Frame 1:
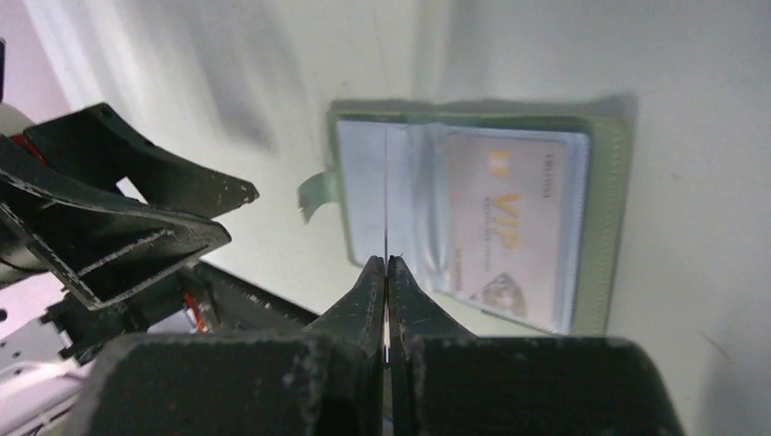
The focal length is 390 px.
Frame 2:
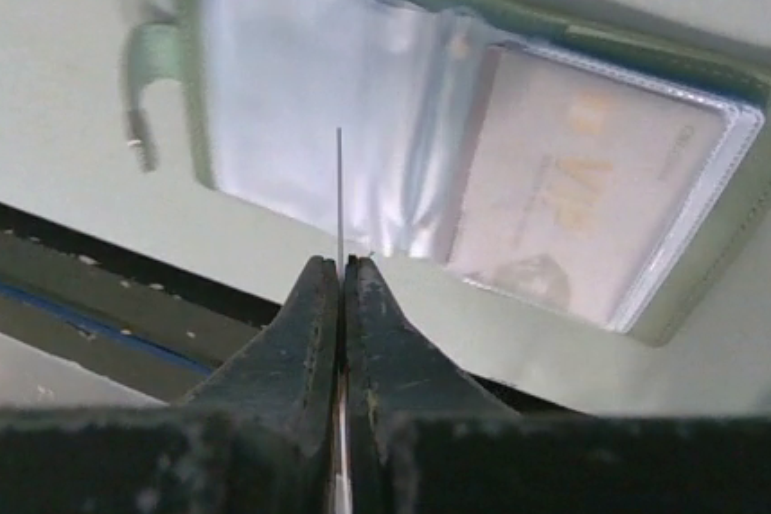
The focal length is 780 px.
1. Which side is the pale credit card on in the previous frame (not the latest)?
right
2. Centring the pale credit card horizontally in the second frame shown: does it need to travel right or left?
left
